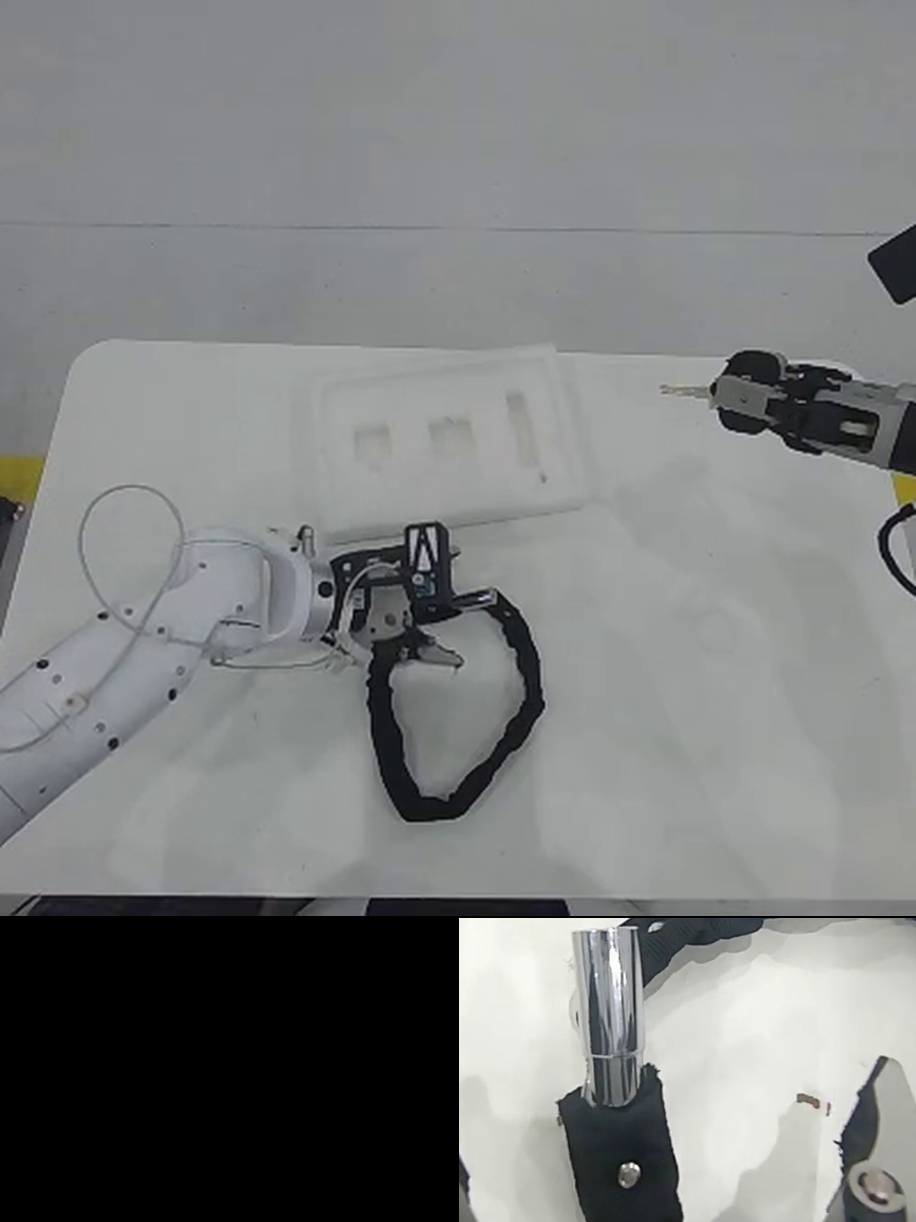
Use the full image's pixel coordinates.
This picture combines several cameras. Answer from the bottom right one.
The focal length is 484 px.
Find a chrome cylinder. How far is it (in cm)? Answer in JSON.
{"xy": [607, 1006], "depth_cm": 12.6}
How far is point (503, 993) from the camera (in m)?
0.167
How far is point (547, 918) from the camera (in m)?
0.175
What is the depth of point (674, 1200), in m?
0.137
